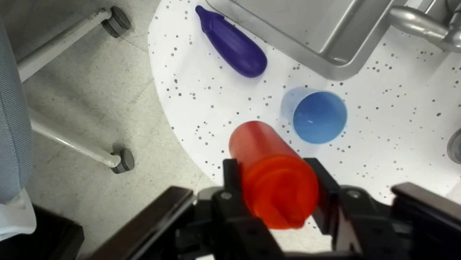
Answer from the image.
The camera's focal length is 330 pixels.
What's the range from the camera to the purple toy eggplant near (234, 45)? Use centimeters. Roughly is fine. 30 centimeters
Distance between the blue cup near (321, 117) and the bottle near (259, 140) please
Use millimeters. 133 millimeters
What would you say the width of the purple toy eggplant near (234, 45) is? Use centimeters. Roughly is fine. 3 centimeters
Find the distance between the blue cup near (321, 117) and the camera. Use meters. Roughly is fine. 0.28 meters
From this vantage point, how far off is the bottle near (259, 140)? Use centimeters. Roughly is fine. 17 centimeters
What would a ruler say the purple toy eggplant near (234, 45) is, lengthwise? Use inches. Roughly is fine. 3 inches
